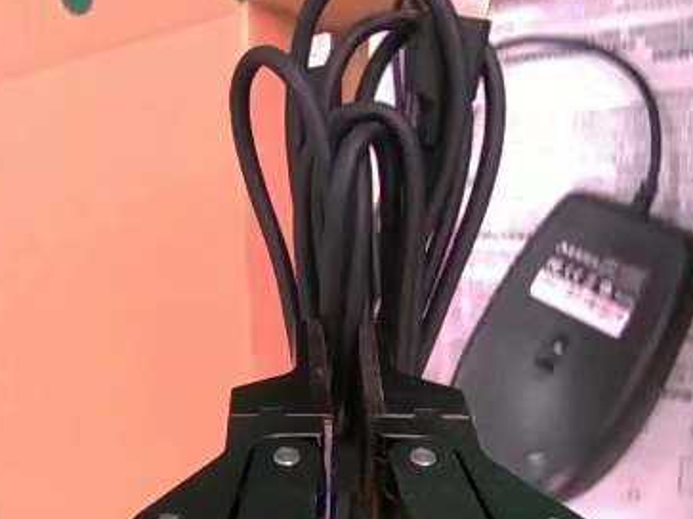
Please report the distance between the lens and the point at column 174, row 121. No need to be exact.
14 inches.
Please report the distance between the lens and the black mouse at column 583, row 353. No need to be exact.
10 inches.
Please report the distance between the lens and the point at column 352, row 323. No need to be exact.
6 inches.
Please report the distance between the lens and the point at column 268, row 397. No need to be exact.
6 inches.
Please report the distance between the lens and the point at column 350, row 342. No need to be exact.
6 inches.
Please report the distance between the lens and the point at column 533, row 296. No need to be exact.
11 inches.
